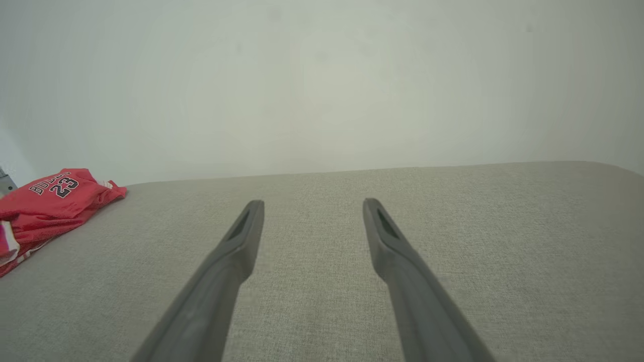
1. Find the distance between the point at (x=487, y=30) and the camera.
45.1 centimetres, roughly.
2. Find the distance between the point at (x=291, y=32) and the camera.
51.0 centimetres, roughly.
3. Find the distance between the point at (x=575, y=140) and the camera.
50.6 centimetres, roughly.
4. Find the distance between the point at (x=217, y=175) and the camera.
71.2 centimetres, roughly.
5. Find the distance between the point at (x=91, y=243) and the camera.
34.1 centimetres, roughly.
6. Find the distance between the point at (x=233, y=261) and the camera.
8.1 centimetres, roughly.
